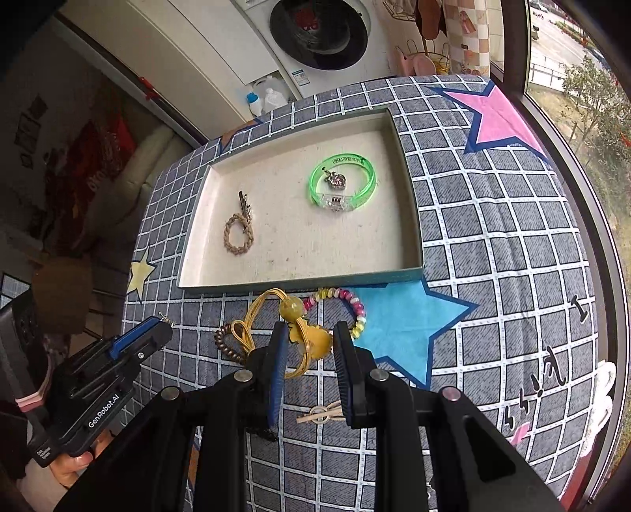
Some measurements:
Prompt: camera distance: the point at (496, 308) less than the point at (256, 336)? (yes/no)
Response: yes

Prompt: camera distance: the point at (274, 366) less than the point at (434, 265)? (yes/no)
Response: yes

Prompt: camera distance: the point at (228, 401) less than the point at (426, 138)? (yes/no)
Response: yes

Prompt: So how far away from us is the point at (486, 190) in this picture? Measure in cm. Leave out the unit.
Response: 19.2

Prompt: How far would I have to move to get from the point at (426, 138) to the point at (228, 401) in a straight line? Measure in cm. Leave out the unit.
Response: 31.5

